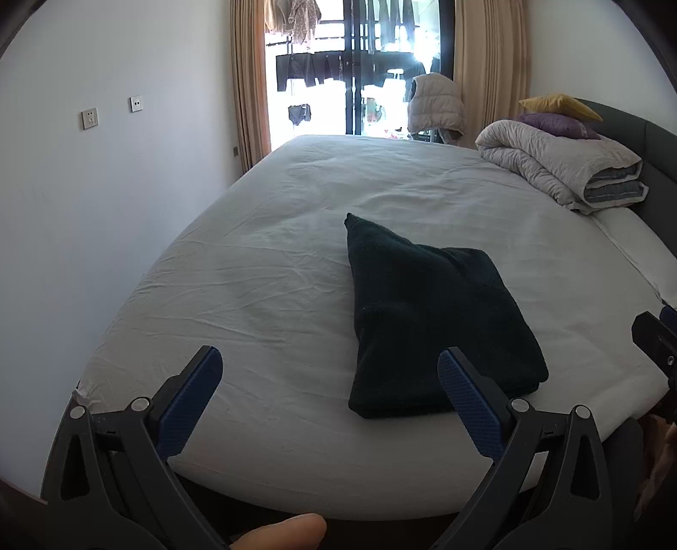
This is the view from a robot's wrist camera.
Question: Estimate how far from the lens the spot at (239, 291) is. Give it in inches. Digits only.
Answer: 15.1

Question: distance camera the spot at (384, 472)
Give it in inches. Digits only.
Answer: 7.7

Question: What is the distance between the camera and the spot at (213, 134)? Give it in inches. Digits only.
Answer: 64.0

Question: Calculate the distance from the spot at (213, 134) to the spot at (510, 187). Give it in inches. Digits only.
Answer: 77.1

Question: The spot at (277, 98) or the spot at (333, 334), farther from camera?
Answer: spot at (277, 98)

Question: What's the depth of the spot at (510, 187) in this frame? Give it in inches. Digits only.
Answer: 33.9

